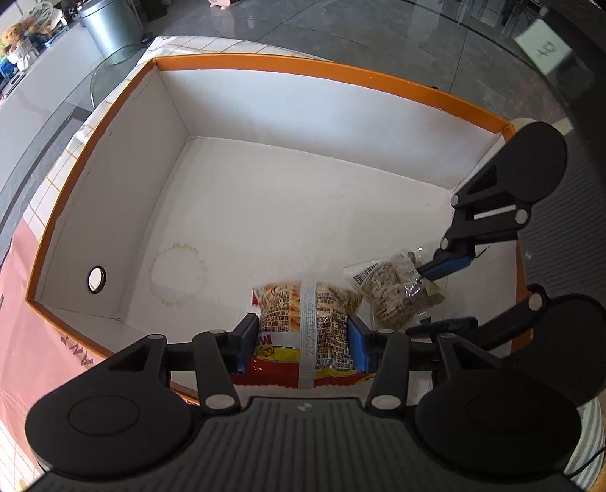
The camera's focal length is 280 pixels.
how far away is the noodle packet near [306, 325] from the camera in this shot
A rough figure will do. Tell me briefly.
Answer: Around 13 cm.
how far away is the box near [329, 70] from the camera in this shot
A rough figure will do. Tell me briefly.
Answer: Around 16 cm.
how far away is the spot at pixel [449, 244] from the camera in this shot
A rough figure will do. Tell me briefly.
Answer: Around 14 cm.
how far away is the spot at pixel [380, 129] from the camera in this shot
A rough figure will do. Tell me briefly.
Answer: Around 21 cm.
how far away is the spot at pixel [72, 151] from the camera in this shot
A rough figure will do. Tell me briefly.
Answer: Around 26 cm.
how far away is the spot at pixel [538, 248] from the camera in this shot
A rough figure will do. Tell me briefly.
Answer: Around 8 cm.
